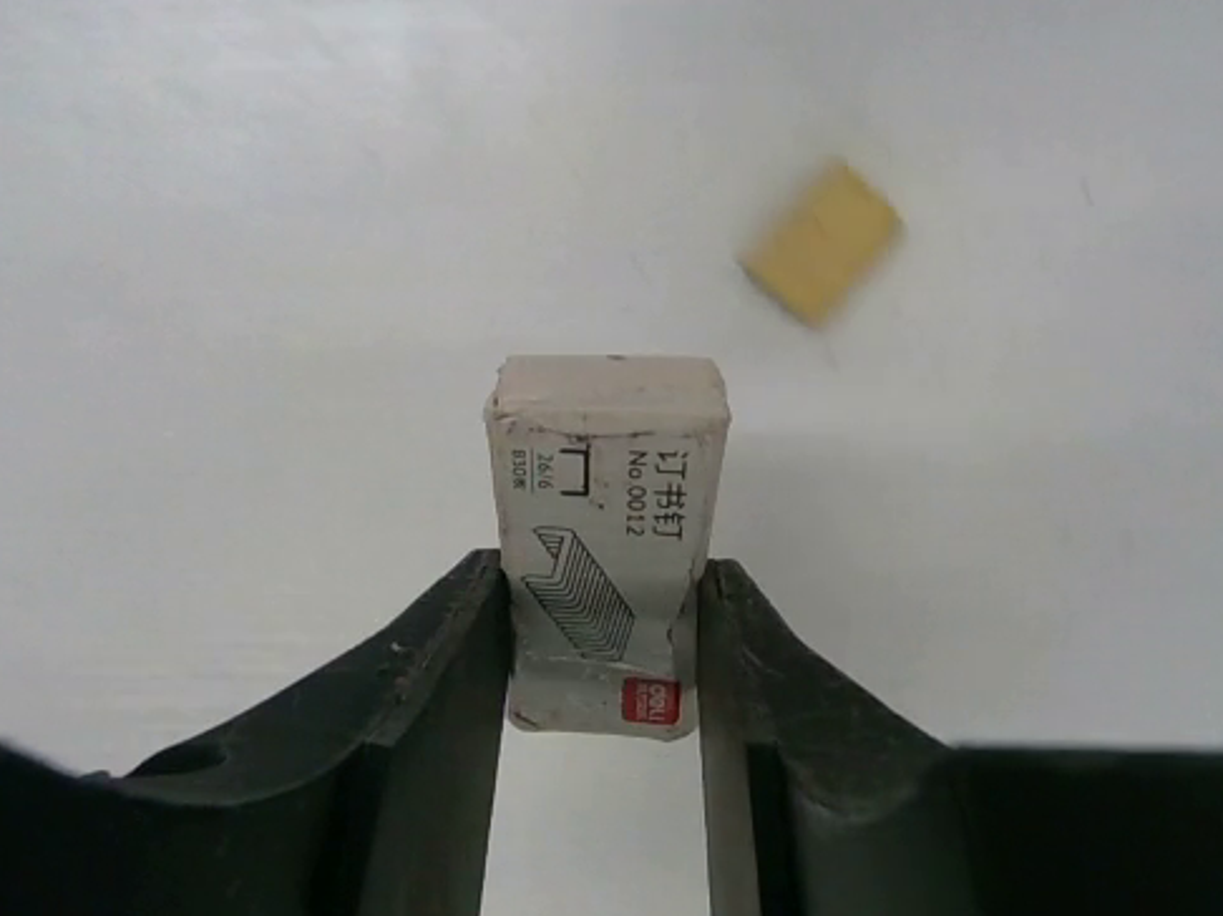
Would a ruler show the yellow eraser as wider than 0.01 meters? Answer yes or no.

Yes

What is the distance between the camera and the yellow eraser? Use metres.

Roughly 0.222 meters from the viewpoint.

